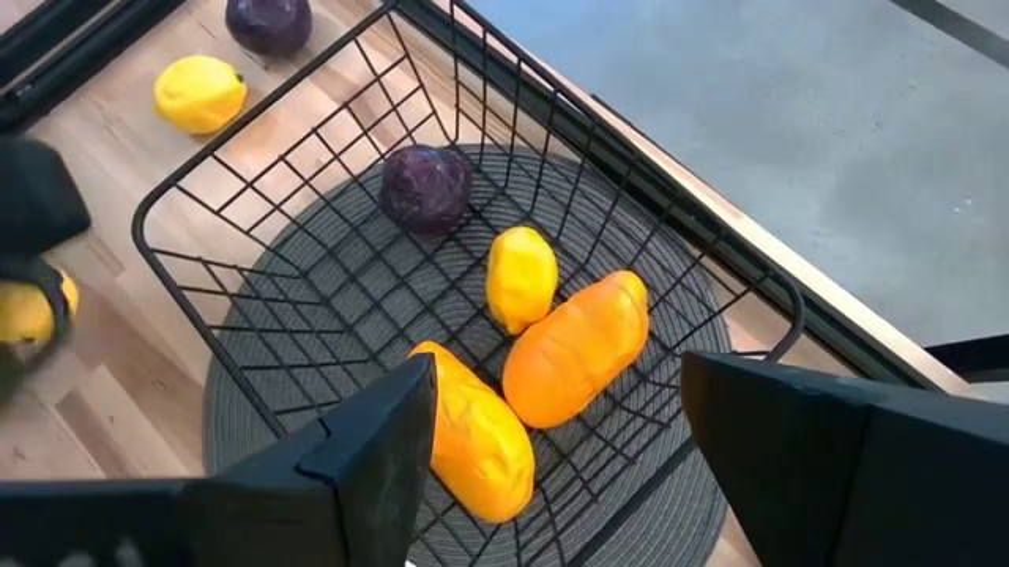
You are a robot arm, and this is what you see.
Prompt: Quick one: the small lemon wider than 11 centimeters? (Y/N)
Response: N.

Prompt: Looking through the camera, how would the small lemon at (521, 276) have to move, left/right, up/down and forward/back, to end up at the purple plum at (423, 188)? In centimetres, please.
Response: 6.5 to the left; 6.0 up; 1.9 forward

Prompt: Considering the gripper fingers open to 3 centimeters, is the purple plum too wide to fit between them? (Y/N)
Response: Y.

